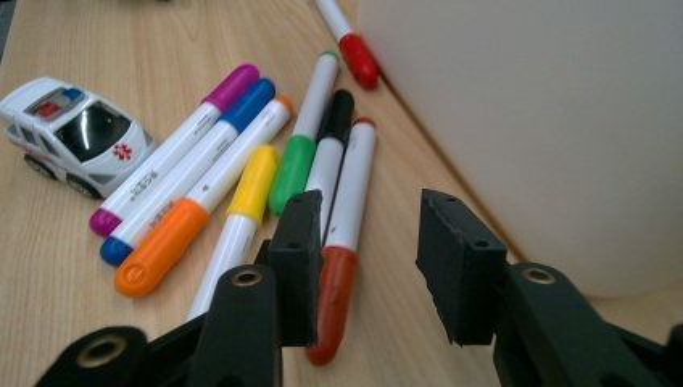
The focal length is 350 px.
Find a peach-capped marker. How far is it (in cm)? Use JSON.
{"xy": [140, 271], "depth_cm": 14.4}
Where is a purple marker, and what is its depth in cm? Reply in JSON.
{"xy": [121, 202], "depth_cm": 16.2}
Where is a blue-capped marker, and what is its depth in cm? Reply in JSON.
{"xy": [124, 239], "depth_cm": 15.1}
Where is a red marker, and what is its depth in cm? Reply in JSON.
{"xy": [356, 55], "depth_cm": 23.9}
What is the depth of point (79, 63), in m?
0.239
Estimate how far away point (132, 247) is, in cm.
15.2
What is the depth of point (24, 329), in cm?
14.1
